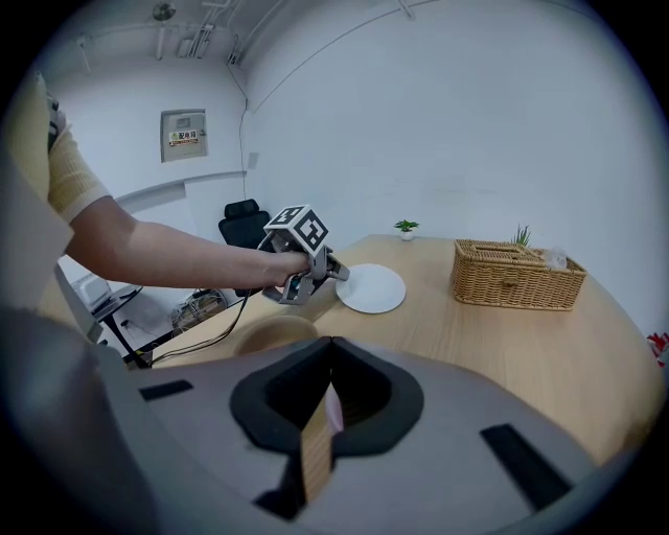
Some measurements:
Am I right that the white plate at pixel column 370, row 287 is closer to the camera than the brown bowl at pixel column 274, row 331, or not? Nope
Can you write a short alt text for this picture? A person's arm reaches over a light wooden table with a hand-held device in a white-walled room.
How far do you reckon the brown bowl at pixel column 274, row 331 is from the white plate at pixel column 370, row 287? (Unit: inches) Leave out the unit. 8.5
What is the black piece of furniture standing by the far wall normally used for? It is a chair, normally used for sitting on.
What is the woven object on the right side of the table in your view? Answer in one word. Basket
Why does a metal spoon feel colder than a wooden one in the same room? Metal conducts heat away from your skin faster than wood does, so it feels colder even at the same temperature.
